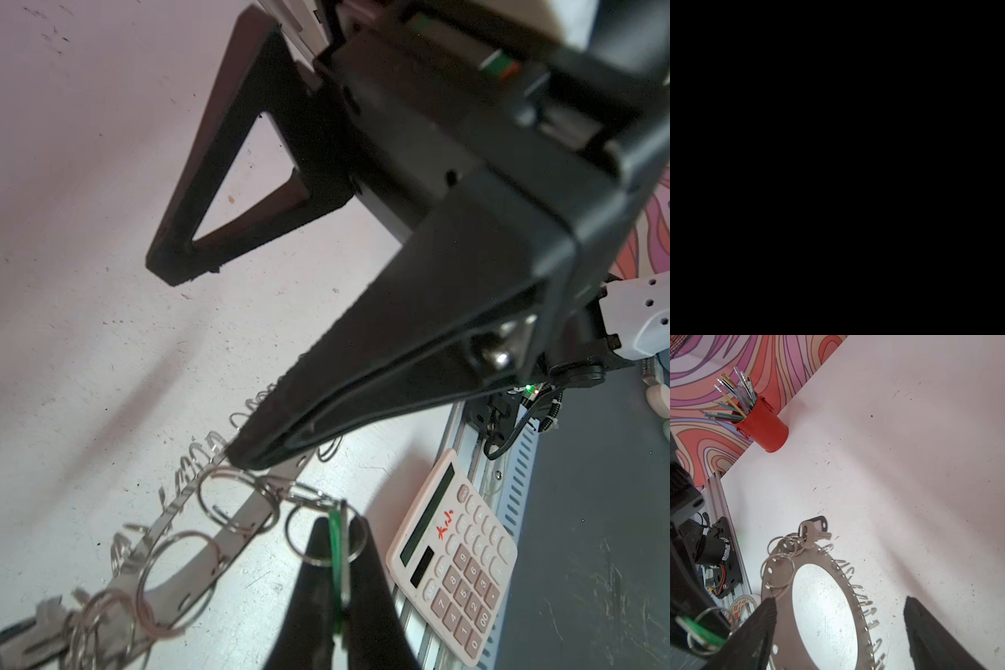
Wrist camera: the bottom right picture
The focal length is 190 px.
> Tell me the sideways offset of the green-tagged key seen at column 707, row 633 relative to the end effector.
6.2 cm left.
